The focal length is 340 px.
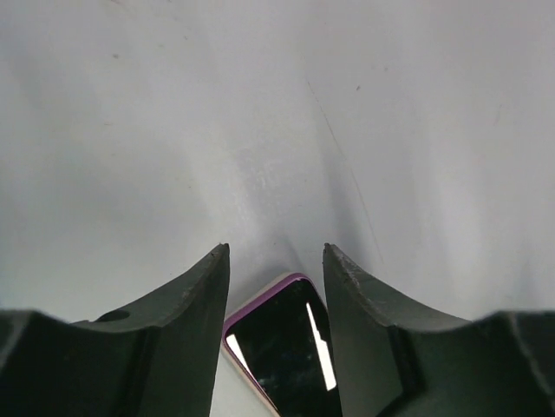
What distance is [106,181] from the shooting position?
0.197 metres

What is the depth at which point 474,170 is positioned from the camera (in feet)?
1.046

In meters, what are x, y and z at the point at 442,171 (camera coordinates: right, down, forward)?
(0.147, -0.032, 0.302)

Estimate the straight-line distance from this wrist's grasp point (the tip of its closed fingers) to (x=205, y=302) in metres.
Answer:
0.059

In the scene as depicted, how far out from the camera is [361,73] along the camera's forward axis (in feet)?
0.841

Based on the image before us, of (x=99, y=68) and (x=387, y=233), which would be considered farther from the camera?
(x=387, y=233)

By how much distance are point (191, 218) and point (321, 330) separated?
0.127 m

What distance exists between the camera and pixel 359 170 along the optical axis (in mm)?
266

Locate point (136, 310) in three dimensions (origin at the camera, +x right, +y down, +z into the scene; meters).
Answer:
(-0.032, 0.023, 0.075)

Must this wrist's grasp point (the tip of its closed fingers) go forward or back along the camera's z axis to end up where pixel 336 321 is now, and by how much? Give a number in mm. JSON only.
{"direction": "back", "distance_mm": 39}

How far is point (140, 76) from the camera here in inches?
7.78

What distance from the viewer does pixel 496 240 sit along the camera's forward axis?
1.128ft

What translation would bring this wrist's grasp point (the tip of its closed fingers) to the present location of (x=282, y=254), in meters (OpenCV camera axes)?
(0.004, 0.017, 0.099)

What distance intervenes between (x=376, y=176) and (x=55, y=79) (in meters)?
0.225

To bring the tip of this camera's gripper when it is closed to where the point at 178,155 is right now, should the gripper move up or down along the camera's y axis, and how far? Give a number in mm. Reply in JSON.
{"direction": "up", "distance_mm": 50}

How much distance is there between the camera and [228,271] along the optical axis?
138 millimetres

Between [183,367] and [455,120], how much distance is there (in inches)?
12.23

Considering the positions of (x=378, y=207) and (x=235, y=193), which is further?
(x=378, y=207)

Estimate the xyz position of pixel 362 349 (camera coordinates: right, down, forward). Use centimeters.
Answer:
(1.9, 3.3, 7.8)

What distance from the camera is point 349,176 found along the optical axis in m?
0.263

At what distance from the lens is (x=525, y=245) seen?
1.196ft

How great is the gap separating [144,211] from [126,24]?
0.354ft

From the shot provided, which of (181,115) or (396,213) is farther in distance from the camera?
(396,213)

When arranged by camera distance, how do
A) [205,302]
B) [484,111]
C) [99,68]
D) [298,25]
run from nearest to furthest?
[205,302], [99,68], [298,25], [484,111]

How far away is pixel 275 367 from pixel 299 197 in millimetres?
123

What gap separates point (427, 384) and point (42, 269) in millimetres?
210

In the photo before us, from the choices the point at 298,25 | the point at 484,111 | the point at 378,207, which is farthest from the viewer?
the point at 484,111
